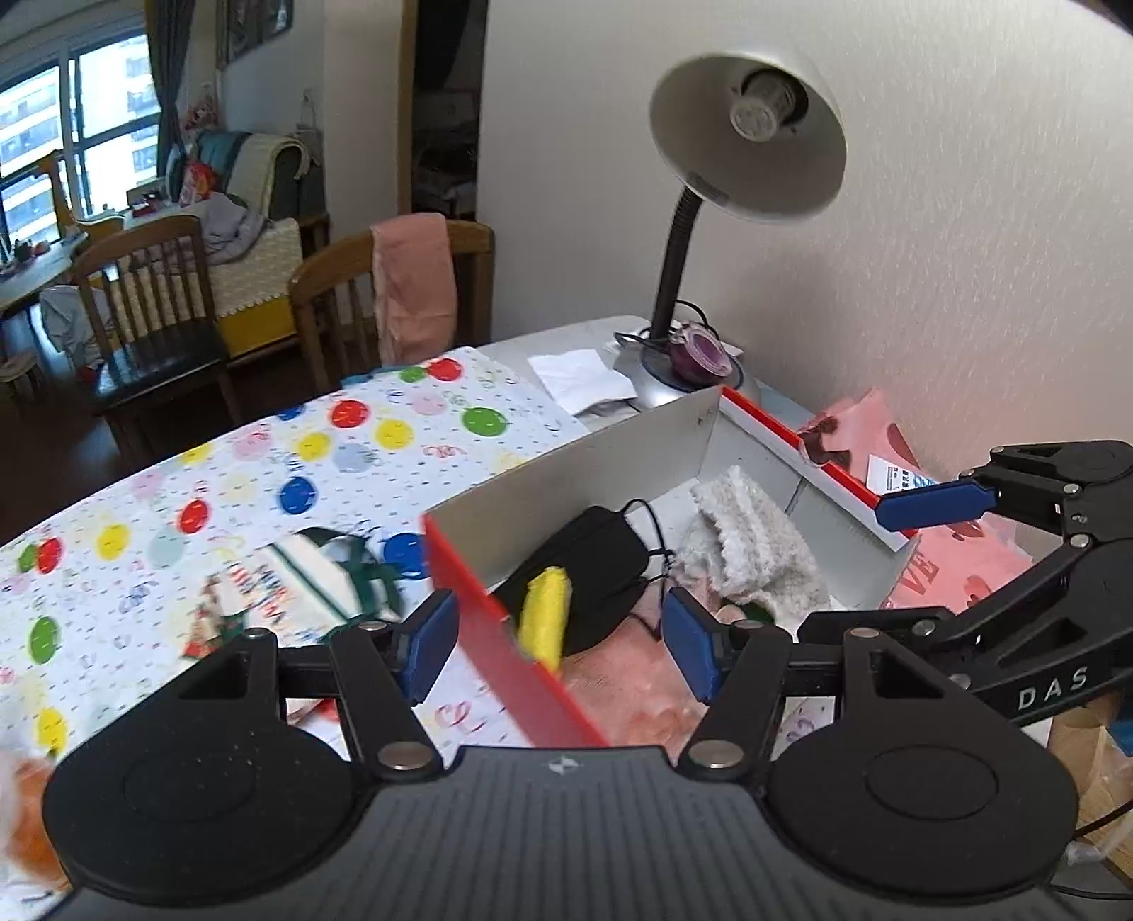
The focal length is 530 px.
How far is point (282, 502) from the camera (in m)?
0.419
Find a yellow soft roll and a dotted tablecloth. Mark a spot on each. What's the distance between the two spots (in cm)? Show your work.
Yellow soft roll: pixel (544, 618), depth ~ 31.0 cm
Dotted tablecloth: pixel (213, 482), depth ~ 42.4 cm
Offset across the image ~ 32.8 cm
Depth offset = 42.4 - 31.0 = 11.4 cm
Total distance = sqrt(offset across the image**2 + depth offset**2) = sqrt(32.8**2 + 11.4**2) = 34.7 cm
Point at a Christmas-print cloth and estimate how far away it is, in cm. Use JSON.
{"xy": [284, 596], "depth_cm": 32.4}
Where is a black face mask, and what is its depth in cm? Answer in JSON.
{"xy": [595, 560], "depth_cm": 35.2}
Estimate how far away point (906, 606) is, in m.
0.369
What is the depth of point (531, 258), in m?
0.952
